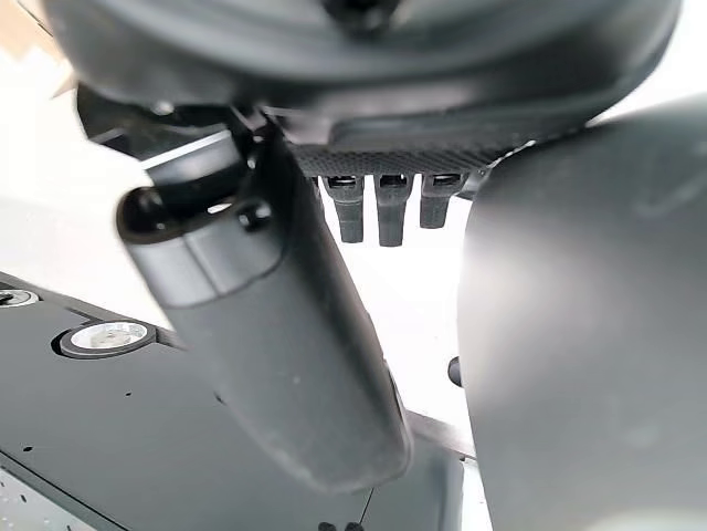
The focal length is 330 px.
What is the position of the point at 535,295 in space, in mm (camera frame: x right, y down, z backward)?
(34, 4, -61)

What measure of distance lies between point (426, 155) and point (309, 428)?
6.7 centimetres

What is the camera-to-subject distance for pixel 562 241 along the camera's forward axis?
6.3 cm

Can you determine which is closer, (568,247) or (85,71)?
(85,71)

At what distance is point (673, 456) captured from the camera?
0.04 meters

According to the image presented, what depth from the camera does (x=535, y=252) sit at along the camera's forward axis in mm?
62

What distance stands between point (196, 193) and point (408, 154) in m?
0.05

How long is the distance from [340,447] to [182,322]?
0.05 metres

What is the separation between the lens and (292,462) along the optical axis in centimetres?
7.8

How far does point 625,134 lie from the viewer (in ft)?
0.28

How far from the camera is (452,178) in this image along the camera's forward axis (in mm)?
115

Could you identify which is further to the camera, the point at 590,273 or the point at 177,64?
the point at 590,273

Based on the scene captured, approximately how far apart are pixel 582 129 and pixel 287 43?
8.6cm

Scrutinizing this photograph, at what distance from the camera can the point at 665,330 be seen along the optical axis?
69 millimetres

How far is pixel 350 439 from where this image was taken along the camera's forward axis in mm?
77

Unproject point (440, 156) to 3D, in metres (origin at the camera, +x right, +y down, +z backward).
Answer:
(0.022, -0.028, -0.078)

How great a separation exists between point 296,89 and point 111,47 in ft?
0.08

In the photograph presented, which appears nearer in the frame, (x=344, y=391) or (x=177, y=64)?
(x=177, y=64)

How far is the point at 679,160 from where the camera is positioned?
76 mm

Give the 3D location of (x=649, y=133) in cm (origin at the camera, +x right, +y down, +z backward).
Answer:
(7.5, -3.5, -8.1)

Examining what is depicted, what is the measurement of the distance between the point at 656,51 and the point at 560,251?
36 mm
